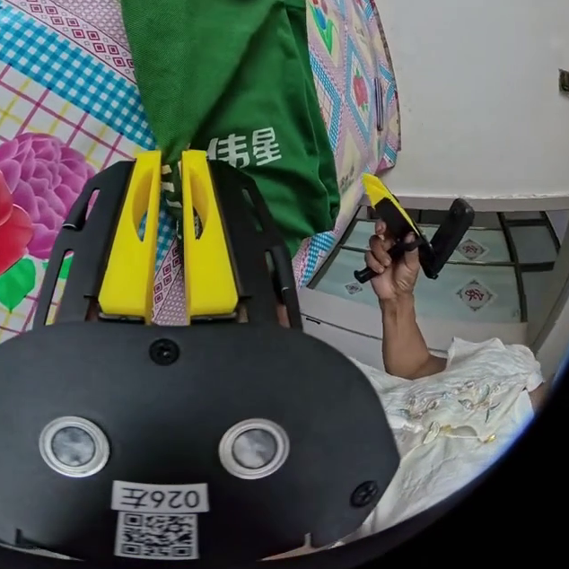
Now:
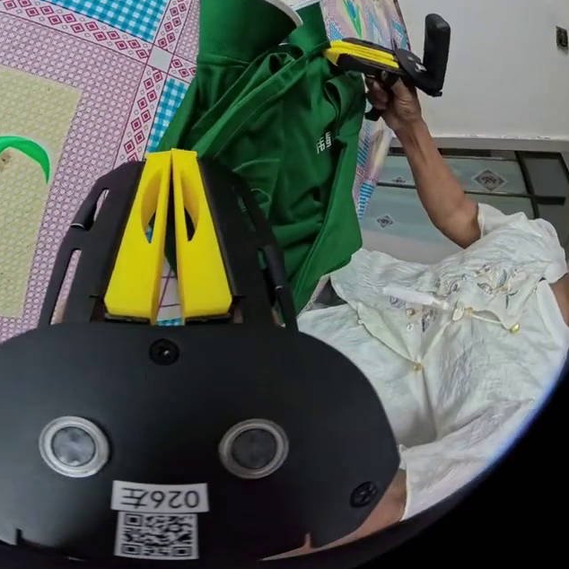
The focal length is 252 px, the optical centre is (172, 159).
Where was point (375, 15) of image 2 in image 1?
[357, 46]
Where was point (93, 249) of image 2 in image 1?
on the gripper
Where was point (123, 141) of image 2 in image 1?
out of view
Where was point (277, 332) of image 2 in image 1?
on the gripper
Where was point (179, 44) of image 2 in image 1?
out of view
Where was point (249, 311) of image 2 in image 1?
on the gripper
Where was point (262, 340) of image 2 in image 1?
on the gripper
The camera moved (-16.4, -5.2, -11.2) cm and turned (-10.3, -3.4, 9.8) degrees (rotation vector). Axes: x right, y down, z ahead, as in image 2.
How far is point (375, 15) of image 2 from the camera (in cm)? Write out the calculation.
Match in image 1: (357, 46)
Lens distortion: too large to triangulate
Depth ≈ 61.5 cm
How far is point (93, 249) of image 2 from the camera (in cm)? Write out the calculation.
Match in image 1: it moves with the camera, so can't triangulate
Depth ≈ 7.5 cm
